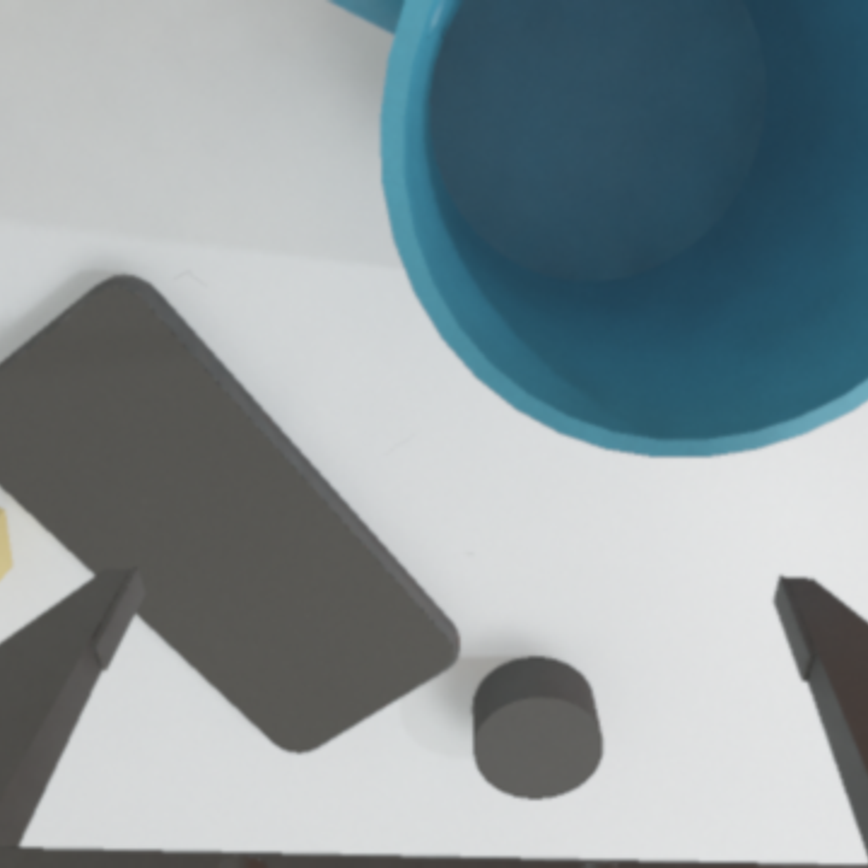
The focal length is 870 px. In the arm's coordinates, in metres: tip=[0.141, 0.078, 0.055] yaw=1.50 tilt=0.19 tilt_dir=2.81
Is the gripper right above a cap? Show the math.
Cap: at (536, 729)
Going straight down, the gripper lands at: (457, 374)
Offset right in the picture ≈ 0.021 m
Offset up in the picture ≈ -0.104 m
Picture right, in the arm's axes = (cos(yaw), sin(yaw)) = (cos(1.50), sin(1.50)) = (0.071, 0.997)
Picture up, in the arm's axes = (-sin(yaw), cos(yaw)) = (-0.997, 0.071)
Move = offset right · picture right + offset up · picture up = 0.021 · (0.071, 0.997) + (-0.104) · (-0.997, 0.071) = (0.105, 0.014) m
Goal = tip + move = (0.141, 0.078) + (0.105, 0.014) = (0.246, 0.092) m
Length of the move = √(0.105² + 0.014²) = 0.106 m
Lined up (within 0.02 m)? 0.106 ≥ 0.02, so no
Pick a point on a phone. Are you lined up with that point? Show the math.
Phone: at (203, 517)
Going straight down, the gripper lands at: (457, 374)
Offset right in the picture ≈ -0.070 m
Offset up in the picture ≈ -0.038 m
Picture right, in the arm's axes = (cos(yaw), sin(yaw)) = (cos(1.50), sin(1.50)) = (0.071, 0.997)
Picture up, in the arm's axes = (-sin(yaw), cos(yaw)) = (-0.997, 0.071)
Move = offset right · picture right + offset up · picture up = -0.070 · (0.071, 0.997) + (-0.038) · (-0.997, 0.071) = (0.033, -0.072) m
Goal = tip + move = (0.141, 0.078) + (0.033, -0.072) = (0.174, 0.006) m
Length of the move = √(0.033² + (-0.072)²) = 0.079 m
Lined up (within 0.02 m)? 0.079 ≥ 0.02, so no
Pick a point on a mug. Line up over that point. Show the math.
Mug: at (705, 198)
Going straight down, the gripper lands at: (457, 374)
Offset right in the picture ≈ 0.061 m
Offset up in the picture ≈ 0.045 m
Picture right, in the arm's axes = (cos(yaw), sin(yaw)) = (cos(1.50), sin(1.50)) = (0.071, 0.997)
Picture up, in the arm's axes = (-sin(yaw), cos(yaw)) = (-0.997, 0.071)
Move = offset right · picture right + offset up · picture up = 0.061 · (0.071, 0.997) + 0.045 · (-0.997, 0.071) = (-0.041, 0.064) m
Goal = tip + move = (0.141, 0.078) + (-0.041, 0.064) = (0.100, 0.142) m
Length of the move = √((-0.041)² + 0.064²) = 0.076 m
Lined up to begin with (within 0.02 m)? 0.076 ≥ 0.02, so no
